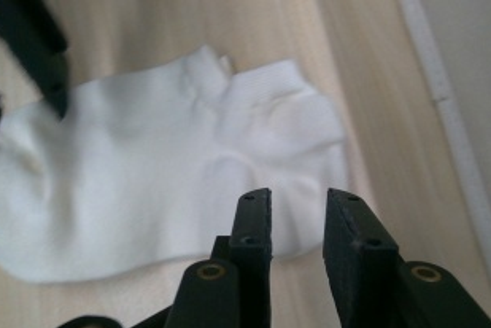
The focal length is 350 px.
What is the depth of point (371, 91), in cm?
15.7
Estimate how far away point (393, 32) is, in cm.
16.1
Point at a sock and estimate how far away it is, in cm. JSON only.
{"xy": [167, 198], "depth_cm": 15.0}
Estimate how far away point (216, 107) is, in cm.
15.6
